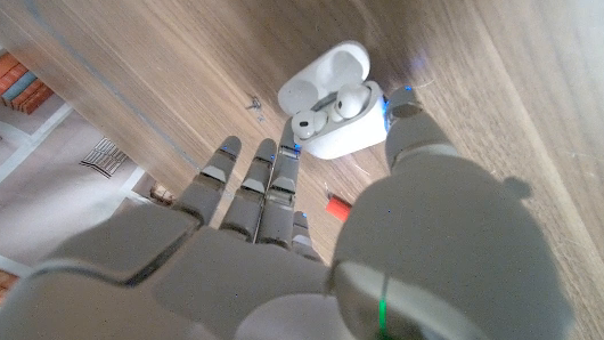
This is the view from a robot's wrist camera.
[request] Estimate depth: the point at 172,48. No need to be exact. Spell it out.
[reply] twenty-three centimetres
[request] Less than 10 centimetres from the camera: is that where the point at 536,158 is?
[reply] no
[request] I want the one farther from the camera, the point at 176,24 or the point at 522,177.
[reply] the point at 176,24
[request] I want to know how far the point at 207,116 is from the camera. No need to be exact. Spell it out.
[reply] twenty-seven centimetres
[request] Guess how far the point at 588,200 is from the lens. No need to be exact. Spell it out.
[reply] fourteen centimetres
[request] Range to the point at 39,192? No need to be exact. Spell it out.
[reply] forty-eight centimetres
